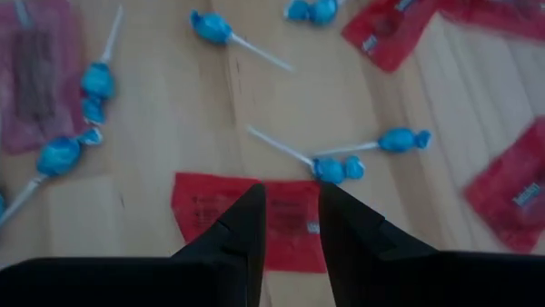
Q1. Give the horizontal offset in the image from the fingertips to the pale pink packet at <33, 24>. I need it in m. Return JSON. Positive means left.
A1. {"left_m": 0.173}

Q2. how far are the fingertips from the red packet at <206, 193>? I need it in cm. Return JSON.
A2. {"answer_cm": 10.6}

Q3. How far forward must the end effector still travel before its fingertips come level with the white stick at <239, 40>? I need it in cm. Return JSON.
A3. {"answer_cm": 14.8}

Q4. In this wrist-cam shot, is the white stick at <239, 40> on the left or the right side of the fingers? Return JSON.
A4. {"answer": "left"}

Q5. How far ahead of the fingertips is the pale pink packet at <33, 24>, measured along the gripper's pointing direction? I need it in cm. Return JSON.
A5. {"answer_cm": 13.3}

